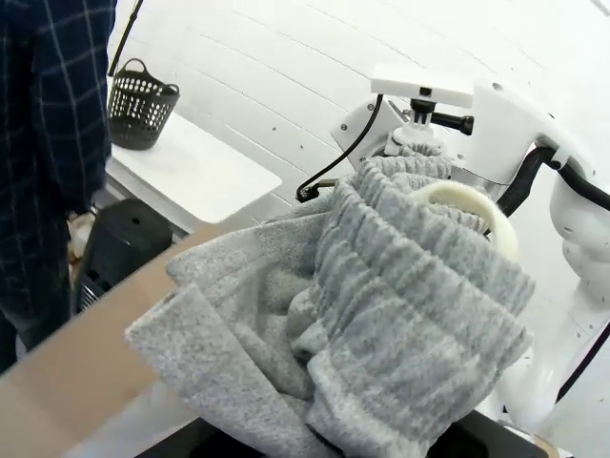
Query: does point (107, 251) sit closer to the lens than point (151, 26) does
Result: yes
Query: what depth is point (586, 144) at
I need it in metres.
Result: 1.30
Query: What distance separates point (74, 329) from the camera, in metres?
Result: 0.44
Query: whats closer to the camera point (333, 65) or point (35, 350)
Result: point (35, 350)
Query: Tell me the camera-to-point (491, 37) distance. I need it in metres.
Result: 1.26
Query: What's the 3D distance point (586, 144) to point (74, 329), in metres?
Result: 2.10
